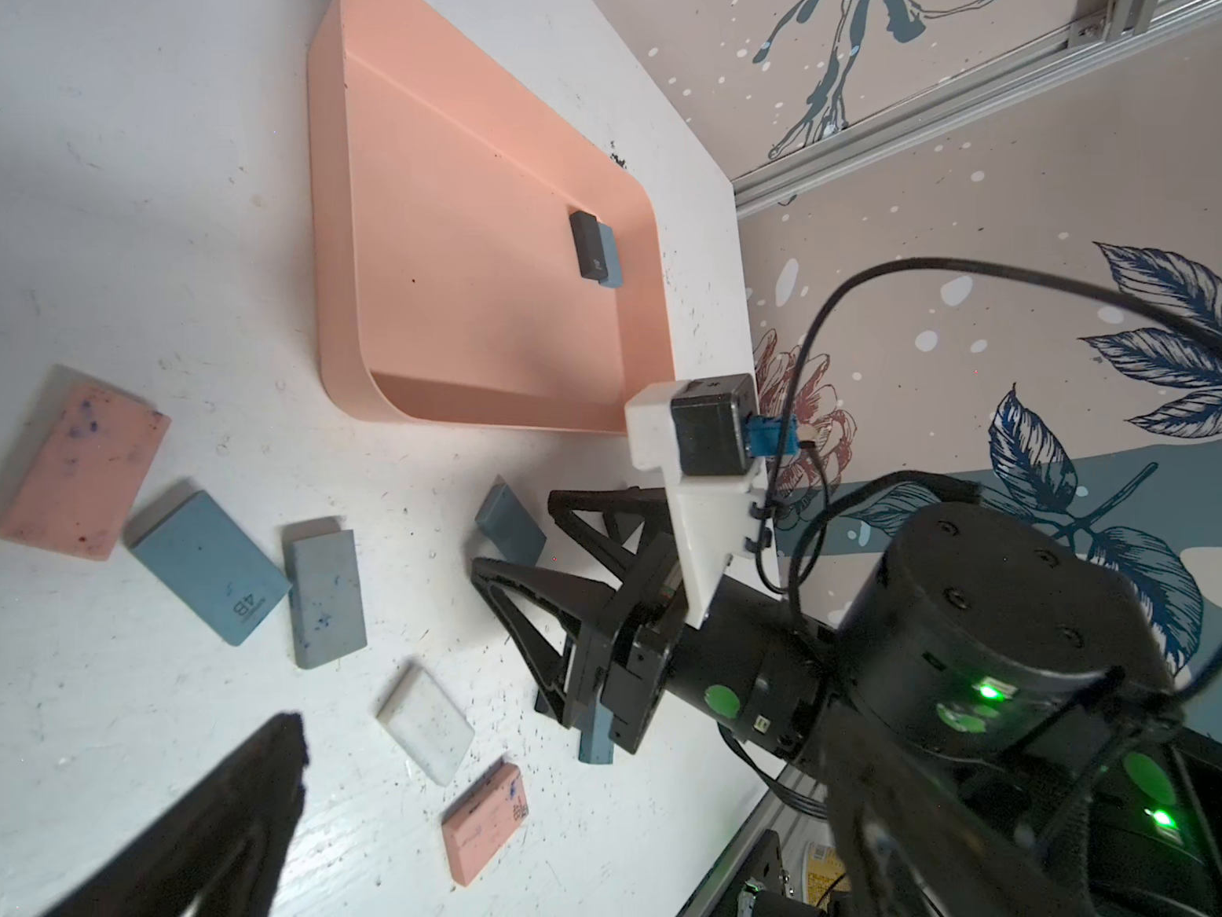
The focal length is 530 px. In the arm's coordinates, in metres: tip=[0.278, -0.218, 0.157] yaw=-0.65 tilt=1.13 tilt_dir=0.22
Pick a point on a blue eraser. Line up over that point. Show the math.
Blue eraser: pixel (204, 558)
Where the gripper would land: (215, 678)
Error right in the picture ≈ -0.013 m
Error up in the picture ≈ 0.035 m
Picture right, in the arm's axes = (cos(yaw), sin(yaw)) = (cos(-0.65), sin(-0.65)) = (0.796, -0.605)
Picture up, in the arm's axes = (-sin(yaw), cos(yaw)) = (0.605, 0.796)
Move = error right · picture right + error up · picture up = -0.013 · (0.796, -0.605) + 0.035 · (0.605, 0.796) = (0.011, 0.036) m
Goal = tip + move = (0.278, -0.218) + (0.011, 0.036) = (0.289, -0.182) m
Length of the move = √(0.011² + 0.036²) = 0.038 m
Already lined up (within 0.02 m)? 0.038 ≥ 0.02, so no
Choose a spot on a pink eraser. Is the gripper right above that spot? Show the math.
Pink eraser: pixel (78, 489)
Where the gripper would land: (215, 678)
Error right in the picture ≈ -0.047 m
Error up in the picture ≈ 0.051 m
Picture right, in the arm's axes = (cos(yaw), sin(yaw)) = (cos(-0.65), sin(-0.65)) = (0.796, -0.605)
Picture up, in the arm's axes = (-sin(yaw), cos(yaw)) = (0.605, 0.796)
Move = error right · picture right + error up · picture up = -0.047 · (0.796, -0.605) + 0.051 · (0.605, 0.796) = (-0.007, 0.069) m
Goal = tip + move = (0.278, -0.218) + (-0.007, 0.069) = (0.271, -0.149) m
Length of the move = √((-0.007)² + 0.069²) = 0.069 m
Lined up (within 0.02 m)? 0.069 ≥ 0.02, so no
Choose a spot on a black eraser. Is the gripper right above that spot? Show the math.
Black eraser: pixel (581, 221)
Where the gripper would land: (215, 678)
Error right in the picture ≈ 0.189 m
Error up in the picture ≈ 0.274 m
Picture right, in the arm's axes = (cos(yaw), sin(yaw)) = (cos(-0.65), sin(-0.65)) = (0.796, -0.605)
Picture up, in the arm's axes = (-sin(yaw), cos(yaw)) = (0.605, 0.796)
Move = error right · picture right + error up · picture up = 0.189 · (0.796, -0.605) + 0.274 · (0.605, 0.796) = (0.316, 0.104) m
Goal = tip + move = (0.278, -0.218) + (0.316, 0.104) = (0.594, -0.114) m
Length of the move = √(0.316² + 0.104²) = 0.333 m
Lined up (within 0.02 m)? 0.333 ≥ 0.02, so no
